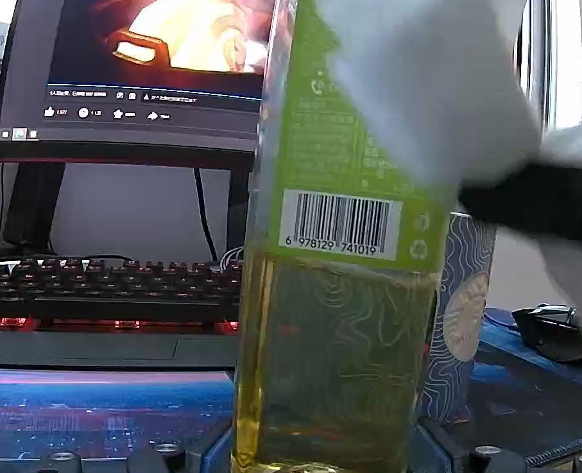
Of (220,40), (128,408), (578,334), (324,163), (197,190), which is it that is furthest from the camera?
(197,190)

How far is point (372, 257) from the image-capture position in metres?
0.102

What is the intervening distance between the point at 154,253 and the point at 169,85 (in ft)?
0.732

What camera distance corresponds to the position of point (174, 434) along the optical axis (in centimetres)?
17.2

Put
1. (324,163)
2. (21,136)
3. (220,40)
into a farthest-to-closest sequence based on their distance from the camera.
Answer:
(220,40) → (21,136) → (324,163)

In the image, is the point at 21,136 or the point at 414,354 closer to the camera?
the point at 414,354

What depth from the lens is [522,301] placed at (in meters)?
0.896

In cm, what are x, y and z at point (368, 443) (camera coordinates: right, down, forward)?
(1.8, 4.8, 10.5)

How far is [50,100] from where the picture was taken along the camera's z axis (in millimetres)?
417

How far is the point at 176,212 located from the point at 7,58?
28.7 centimetres

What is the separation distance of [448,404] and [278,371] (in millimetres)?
125

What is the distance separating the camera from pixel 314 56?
0.105 metres

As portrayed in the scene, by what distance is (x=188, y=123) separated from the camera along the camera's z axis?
1.531 ft

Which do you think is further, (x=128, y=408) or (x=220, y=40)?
(x=220, y=40)

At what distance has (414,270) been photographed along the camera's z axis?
0.333ft

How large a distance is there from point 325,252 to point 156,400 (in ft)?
0.447

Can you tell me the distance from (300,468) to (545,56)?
1.177m

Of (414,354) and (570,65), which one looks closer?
(414,354)

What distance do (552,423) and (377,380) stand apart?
0.533 ft

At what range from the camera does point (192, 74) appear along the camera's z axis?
18.18 inches

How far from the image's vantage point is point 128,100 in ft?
1.457

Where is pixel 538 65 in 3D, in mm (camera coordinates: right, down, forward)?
(568, -429, 986)

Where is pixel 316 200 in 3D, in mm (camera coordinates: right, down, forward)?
(5, -8, 104)
